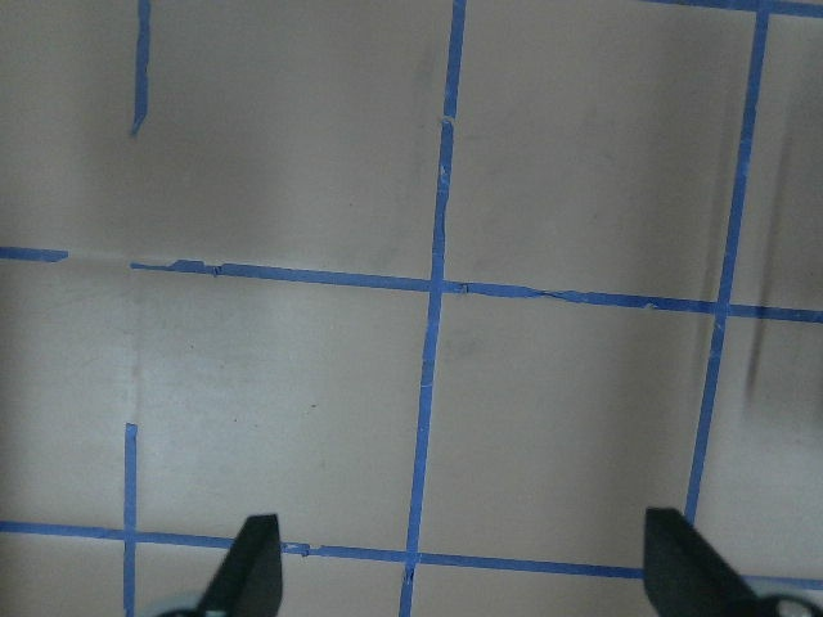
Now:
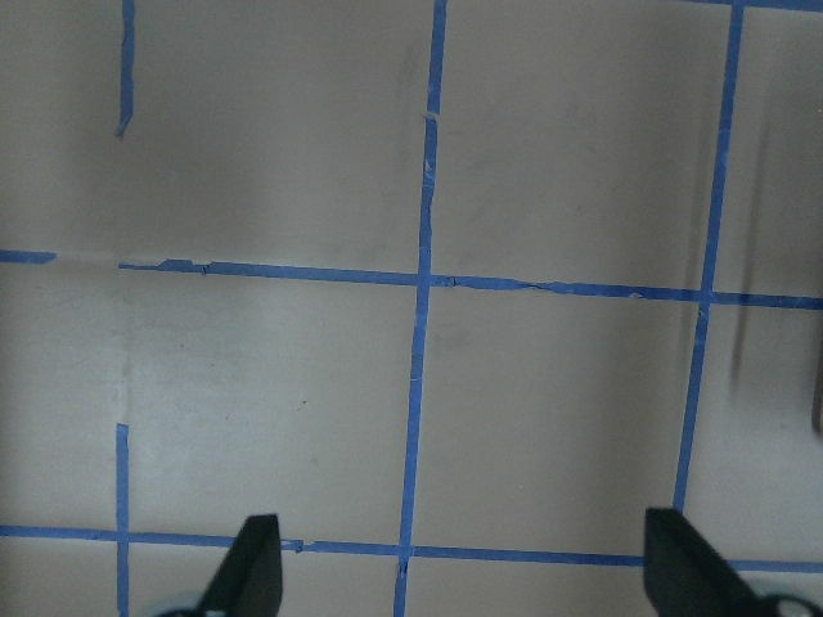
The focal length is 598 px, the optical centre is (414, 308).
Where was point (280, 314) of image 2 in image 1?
[291, 317]
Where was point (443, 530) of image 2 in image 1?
[450, 537]
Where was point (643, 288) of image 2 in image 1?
[659, 299]
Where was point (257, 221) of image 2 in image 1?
[270, 224]
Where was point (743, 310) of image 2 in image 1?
[760, 323]
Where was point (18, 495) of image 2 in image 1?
[26, 492]
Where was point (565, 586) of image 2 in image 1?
[572, 597]
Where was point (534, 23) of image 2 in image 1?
[554, 28]
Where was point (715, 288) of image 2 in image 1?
[732, 300]
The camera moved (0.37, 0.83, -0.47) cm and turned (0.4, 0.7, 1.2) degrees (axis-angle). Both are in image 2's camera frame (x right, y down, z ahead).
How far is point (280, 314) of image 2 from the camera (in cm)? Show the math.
Same point in image 1: (291, 317)
Lens distortion: small
With the camera's turn undone = (291, 317) rotated by (-0.4, -0.7, -1.2) degrees = (284, 324)
Disparity in y = 324 - 314 = 10 px
Pixels from centre = 324 - 308 = 16 px
Depth = (focal length * move down - pixels from centre * move ahead) / disparity = (598 * 0.83 - 16 * (-0.47)) / 10 = (496.34 - (-7.52)) / 10 = 503.86 / 10 = 50.4 cm
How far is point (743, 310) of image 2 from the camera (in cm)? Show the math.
Same point in image 1: (760, 323)
Lens distortion: small
With the camera's turn undone = (760, 323) rotated by (-0.4, -0.7, -1.2) degrees = (751, 320)
Disparity in y = 320 - 310 = 10 px
Pixels from centre = 320 - 308 = 12 px
Depth = (focal length * move down - pixels from centre * move ahead) / disparity = (598 * 0.83 - 12 * (-0.47)) / 10 = (496.34 - (-5.64)) / 10 = 501.98 / 10 = 50.2 cm
